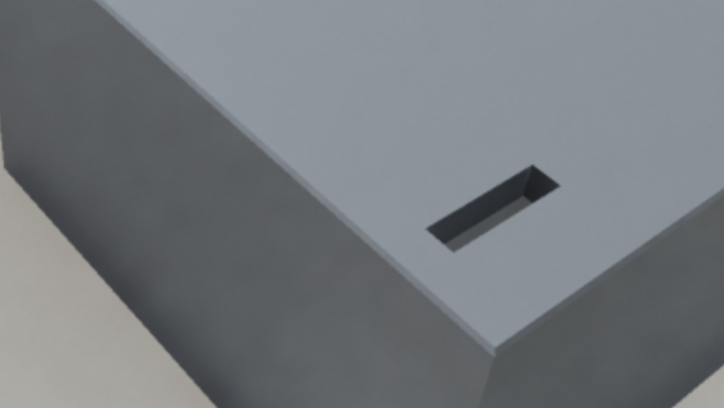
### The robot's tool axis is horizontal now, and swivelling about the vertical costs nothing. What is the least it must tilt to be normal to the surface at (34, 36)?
0 deg

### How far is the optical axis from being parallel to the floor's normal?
45 deg

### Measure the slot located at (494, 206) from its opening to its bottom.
0.2 inches

